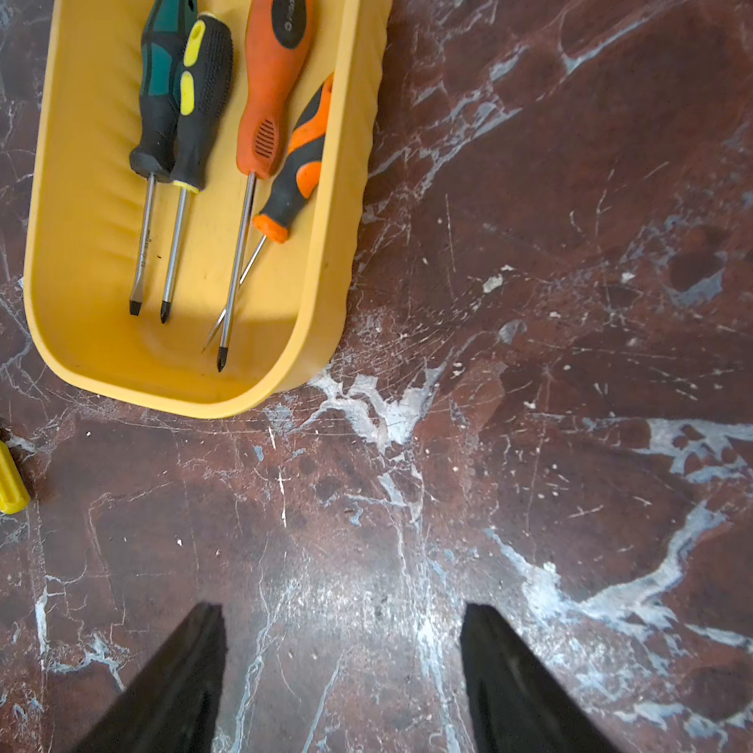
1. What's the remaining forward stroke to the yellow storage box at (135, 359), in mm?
156
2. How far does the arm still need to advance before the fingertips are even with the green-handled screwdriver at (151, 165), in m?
0.203
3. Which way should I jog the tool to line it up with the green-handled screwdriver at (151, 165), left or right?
left
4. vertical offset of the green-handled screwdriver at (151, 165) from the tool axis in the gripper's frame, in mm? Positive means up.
82
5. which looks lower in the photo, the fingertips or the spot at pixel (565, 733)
the spot at pixel (565, 733)
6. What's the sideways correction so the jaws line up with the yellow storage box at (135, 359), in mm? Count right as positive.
-117
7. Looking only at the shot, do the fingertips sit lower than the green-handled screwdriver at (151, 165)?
yes
